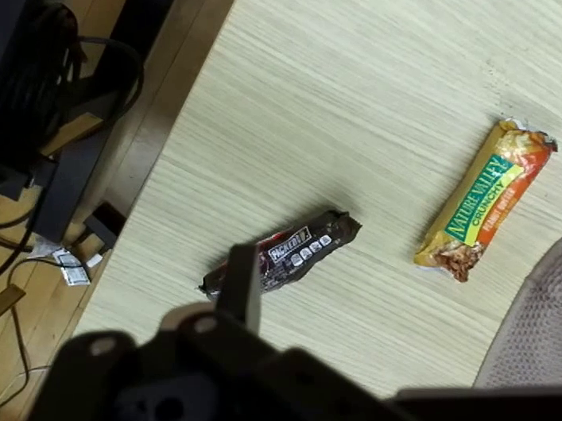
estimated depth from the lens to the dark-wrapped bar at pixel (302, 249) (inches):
16.3
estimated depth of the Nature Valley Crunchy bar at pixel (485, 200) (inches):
15.8
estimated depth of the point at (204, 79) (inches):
16.2
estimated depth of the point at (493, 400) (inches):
3.6
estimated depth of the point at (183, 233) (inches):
17.6
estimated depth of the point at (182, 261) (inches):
17.9
